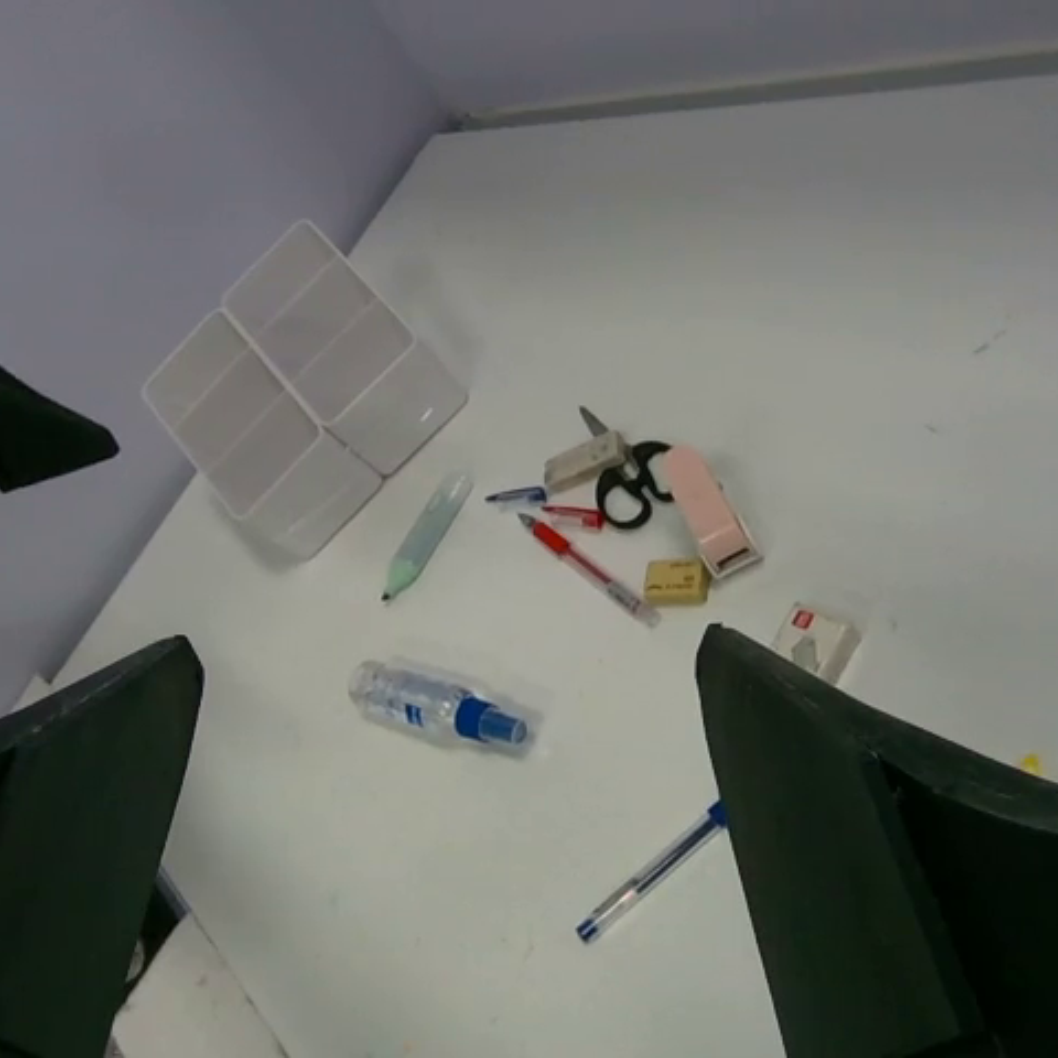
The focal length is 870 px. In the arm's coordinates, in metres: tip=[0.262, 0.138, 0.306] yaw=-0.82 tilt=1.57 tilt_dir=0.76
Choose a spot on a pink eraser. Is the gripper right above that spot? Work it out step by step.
Pink eraser: at (726, 545)
Spot straight below the gripper: (879, 975)
Error right in the image: about -0.011 m
Error up in the image: about 0.193 m
Image right, in the arm's axes = (cos(yaw), sin(yaw)) = (cos(-0.82), sin(-0.82)) = (0.682, -0.731)
Image up, in the arm's axes = (-sin(yaw), cos(yaw)) = (0.731, 0.682)
Move = error right * image right + error up * image up = -0.011 * (0.682, -0.731) + 0.193 * (0.731, 0.682) = (0.134, 0.140) m
Goal = tip + move = (0.262, 0.138) + (0.134, 0.140) = (0.396, 0.278) m
Length of the move = sqrt(0.134^2 + 0.140^2) = 0.194 m
Lined up (within 0.02 m)? 0.194 >= 0.02, so no
